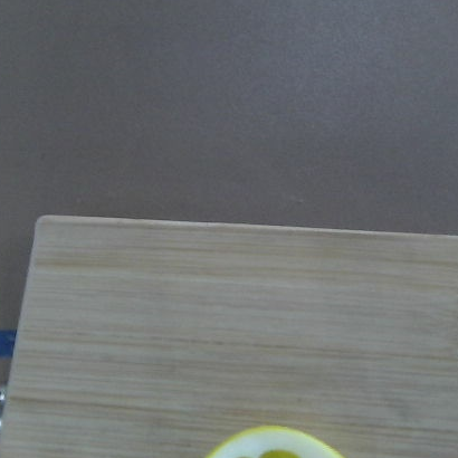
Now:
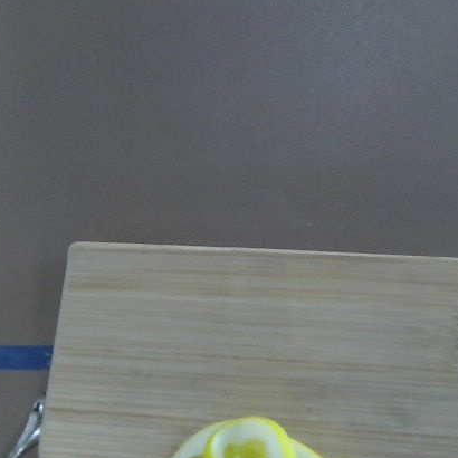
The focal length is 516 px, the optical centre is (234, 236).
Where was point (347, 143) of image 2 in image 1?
[343, 114]
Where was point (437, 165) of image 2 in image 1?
[439, 139]
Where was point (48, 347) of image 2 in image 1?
[12, 332]
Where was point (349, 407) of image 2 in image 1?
[343, 397]
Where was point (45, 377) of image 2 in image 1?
[8, 363]
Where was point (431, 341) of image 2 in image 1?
[434, 326]
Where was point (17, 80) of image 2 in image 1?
out of view
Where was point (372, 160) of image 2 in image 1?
[370, 132]
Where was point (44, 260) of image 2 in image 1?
[10, 237]
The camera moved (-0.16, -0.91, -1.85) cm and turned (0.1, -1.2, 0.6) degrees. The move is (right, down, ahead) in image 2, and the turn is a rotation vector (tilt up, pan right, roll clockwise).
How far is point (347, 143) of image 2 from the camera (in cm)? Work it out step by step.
Match in image 1: (343, 114)
Lens distortion: small
Corrected for the turn = (343, 114) rotated by (-0.1, 1.2, -0.6) degrees = (353, 113)
Shift in y = 113 − 143 = -30 px
Pixels from centre = 113 − 236 = -123 px
Depth = (focal length × move down − pixels from centre × move ahead) / shift = (516 × (-0.91) − (-123) × (-1.85)) / (-30) = (-469.56 − 227.55) / (-30) = -697.11 / (-30) = 23.2 cm
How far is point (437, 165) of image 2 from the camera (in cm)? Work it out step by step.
Match in image 1: (439, 139)
Lens distortion: small
Corrected for the turn = (439, 139) rotated by (-0.1, 1.2, -0.6) degrees = (451, 137)
Shift in y = 137 − 165 = -28 px
Pixels from centre = 137 − 236 = -99 px
Depth = (focal length × move down − pixels from centre × move ahead) / shift = (516 × (-0.91) − (-99) × (-1.85)) / (-28) = (-469.56 − 183.15) / (-28) = -652.71 / (-28) = 23.3 cm
